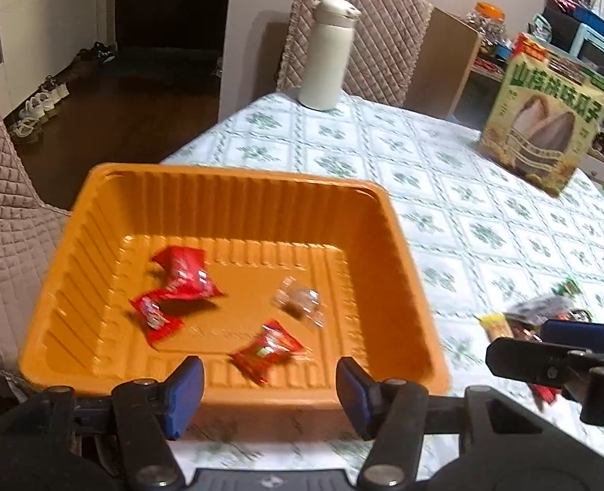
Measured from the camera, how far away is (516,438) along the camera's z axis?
6.4cm

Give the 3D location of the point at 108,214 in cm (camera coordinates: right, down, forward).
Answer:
(-16.8, -3.0, 31.0)

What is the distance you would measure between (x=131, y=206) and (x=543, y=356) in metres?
0.33

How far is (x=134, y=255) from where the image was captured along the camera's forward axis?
0.33 meters

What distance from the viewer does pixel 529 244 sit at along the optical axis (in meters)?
0.48

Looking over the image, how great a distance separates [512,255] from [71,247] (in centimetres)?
48.5

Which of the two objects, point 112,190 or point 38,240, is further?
point 38,240

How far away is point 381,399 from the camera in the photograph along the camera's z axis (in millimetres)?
97

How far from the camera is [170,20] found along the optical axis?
2.50 m

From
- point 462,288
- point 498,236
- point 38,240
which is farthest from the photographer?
point 38,240

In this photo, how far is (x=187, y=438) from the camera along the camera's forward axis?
232mm

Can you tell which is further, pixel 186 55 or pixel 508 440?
pixel 186 55

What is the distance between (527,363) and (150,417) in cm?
15.1

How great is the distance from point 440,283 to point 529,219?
0.27m

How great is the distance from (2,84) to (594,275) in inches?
95.13

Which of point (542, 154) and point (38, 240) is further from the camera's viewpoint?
point (38, 240)

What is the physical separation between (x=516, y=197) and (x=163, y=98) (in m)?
2.08

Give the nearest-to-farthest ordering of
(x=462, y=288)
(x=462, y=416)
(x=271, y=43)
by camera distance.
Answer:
(x=462, y=416)
(x=462, y=288)
(x=271, y=43)

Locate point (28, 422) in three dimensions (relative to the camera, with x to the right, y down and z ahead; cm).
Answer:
(-6.2, 4.0, 6.5)

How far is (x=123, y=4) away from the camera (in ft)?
7.84

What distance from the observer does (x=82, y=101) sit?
1.97 metres

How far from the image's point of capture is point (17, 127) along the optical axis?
61.84 inches

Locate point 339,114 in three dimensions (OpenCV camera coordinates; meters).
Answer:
(0.064, -0.215, 0.611)
